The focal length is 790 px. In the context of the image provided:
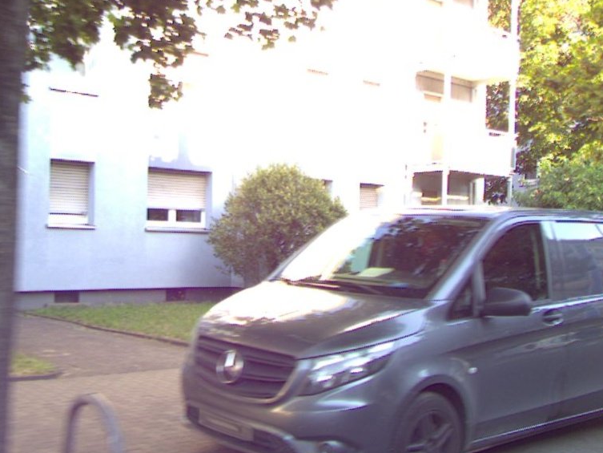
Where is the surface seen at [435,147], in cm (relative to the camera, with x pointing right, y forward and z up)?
(357, 2247, 208)

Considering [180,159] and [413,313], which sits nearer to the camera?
[413,313]

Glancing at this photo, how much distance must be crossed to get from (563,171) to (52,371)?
18.9 meters

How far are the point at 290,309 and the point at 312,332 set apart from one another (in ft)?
1.19

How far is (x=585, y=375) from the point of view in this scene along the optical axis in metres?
6.22

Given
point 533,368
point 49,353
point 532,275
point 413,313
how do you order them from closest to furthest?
point 413,313, point 533,368, point 532,275, point 49,353

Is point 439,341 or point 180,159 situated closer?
point 439,341

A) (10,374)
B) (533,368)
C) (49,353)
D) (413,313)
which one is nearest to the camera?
(413,313)

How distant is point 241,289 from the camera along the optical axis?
231 inches

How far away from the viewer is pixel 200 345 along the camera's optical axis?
5.45 m

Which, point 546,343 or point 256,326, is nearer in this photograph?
point 256,326

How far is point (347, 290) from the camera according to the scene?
17.6 feet

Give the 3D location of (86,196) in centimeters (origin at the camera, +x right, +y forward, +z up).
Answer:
(-465, 1673, 62)

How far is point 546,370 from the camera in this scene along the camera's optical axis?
5.83 metres

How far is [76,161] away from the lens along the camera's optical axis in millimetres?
16614

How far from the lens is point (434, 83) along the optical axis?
2403 cm

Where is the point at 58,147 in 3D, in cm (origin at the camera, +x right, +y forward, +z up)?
(-503, 1599, 157)

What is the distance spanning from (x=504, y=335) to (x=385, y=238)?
1906 millimetres

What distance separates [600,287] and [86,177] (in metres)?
12.6

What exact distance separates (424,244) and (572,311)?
137 cm

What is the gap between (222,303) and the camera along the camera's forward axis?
18.8ft

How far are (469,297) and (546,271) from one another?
1088 millimetres

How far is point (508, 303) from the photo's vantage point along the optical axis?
17.3ft
